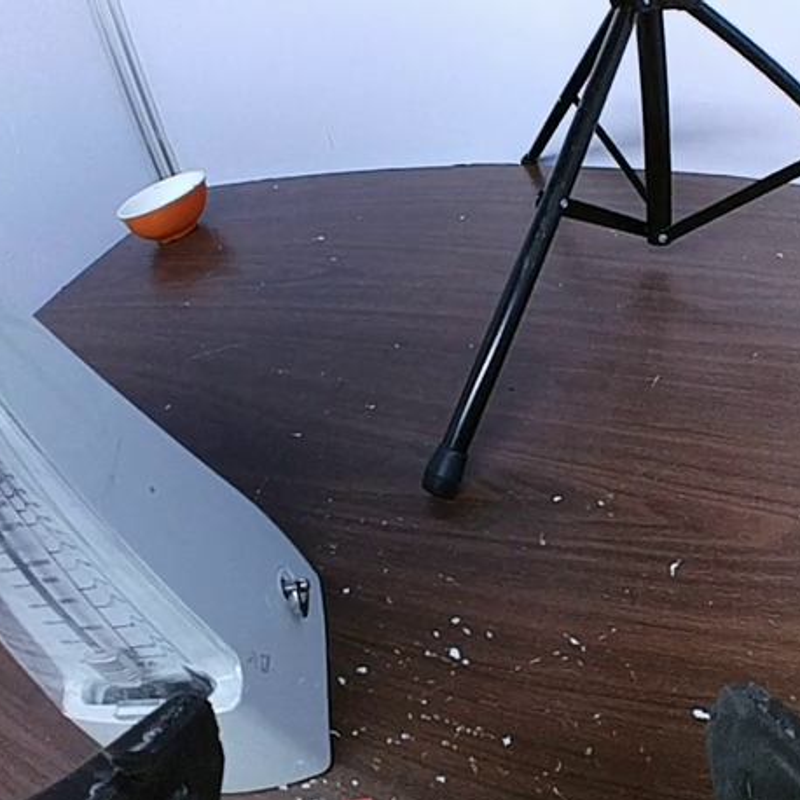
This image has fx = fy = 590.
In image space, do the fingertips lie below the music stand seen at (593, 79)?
yes

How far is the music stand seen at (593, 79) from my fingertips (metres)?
0.31 metres

